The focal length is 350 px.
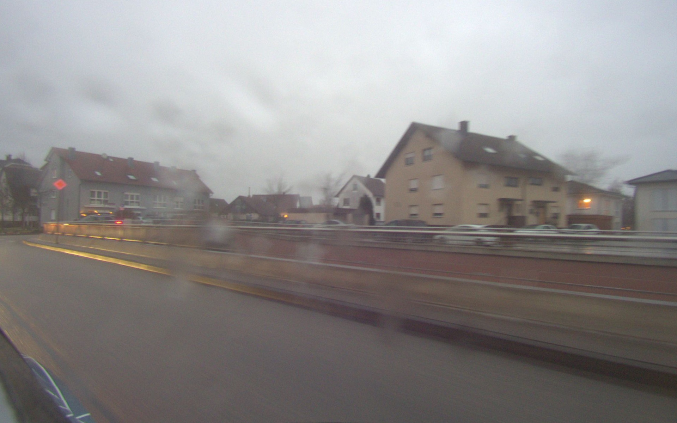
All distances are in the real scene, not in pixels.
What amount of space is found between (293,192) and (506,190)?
20257 millimetres

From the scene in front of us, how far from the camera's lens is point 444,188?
107 ft

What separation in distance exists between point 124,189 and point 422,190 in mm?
43151

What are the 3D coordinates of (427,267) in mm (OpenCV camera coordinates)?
(3804, 2240, 14135)

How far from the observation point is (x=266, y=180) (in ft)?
94.7

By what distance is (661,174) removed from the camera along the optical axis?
118 feet

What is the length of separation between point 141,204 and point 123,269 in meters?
50.0

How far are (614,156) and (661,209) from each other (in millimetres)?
31366

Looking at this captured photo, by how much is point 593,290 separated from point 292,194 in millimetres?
21329

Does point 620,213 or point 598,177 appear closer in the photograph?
point 598,177

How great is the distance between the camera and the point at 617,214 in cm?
5151

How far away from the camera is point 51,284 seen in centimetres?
813

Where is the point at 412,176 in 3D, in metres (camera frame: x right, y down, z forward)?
(8.22, -3.46, 36.77)

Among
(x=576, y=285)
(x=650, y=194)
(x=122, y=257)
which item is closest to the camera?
(x=576, y=285)

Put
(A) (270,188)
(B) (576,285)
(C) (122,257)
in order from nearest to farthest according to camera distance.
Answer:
(B) (576,285) → (C) (122,257) → (A) (270,188)

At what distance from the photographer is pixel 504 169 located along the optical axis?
109ft

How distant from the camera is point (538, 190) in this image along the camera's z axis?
1403 inches

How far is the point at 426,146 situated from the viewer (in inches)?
1372

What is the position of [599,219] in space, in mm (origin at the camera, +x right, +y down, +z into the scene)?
(30516, 1014, 40334)

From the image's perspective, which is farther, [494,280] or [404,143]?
[404,143]

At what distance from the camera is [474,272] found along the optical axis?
12875 mm

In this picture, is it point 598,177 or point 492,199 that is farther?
point 492,199

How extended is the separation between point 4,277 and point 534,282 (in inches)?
605
